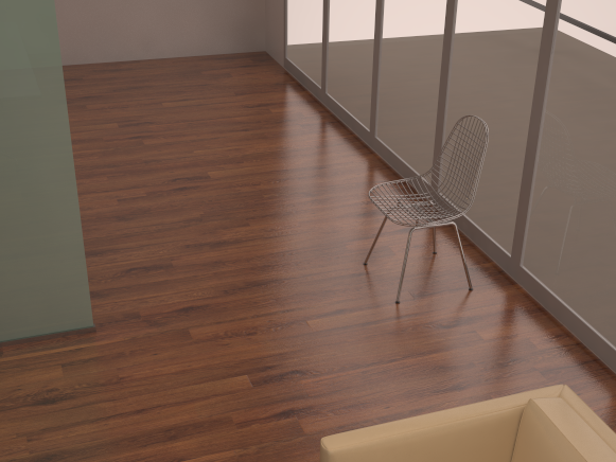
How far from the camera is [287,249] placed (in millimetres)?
5490

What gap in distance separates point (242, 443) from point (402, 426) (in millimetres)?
1312

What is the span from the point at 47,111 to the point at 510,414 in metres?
2.43

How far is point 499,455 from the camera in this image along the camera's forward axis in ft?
9.47

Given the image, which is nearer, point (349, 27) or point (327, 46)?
point (349, 27)

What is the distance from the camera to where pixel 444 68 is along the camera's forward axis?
5643mm

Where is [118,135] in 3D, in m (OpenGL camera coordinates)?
(-1.40, 0.70, -7.07)

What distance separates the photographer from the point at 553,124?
4.63 meters

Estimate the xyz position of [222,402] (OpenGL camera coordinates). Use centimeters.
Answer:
(-38, -77, -417)

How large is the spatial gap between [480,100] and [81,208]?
255 centimetres

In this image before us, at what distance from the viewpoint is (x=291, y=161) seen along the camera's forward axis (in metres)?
6.69

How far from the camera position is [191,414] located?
409 cm

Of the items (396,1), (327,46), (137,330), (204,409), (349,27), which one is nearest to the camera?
(204,409)

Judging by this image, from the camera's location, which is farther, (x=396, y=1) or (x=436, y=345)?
(x=396, y=1)

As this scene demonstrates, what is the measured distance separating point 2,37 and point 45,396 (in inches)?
60.8

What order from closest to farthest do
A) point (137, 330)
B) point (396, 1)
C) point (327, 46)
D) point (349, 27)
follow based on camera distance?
point (137, 330) → point (396, 1) → point (349, 27) → point (327, 46)

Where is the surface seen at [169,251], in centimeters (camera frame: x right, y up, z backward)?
(-80, -12, -544)

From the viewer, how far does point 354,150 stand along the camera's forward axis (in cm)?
689

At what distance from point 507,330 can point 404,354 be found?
1.96 ft

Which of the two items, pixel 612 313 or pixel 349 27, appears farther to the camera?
pixel 349 27

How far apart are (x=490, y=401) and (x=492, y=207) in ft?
8.44

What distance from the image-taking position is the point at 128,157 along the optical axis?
6697 millimetres

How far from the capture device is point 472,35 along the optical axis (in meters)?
5.29
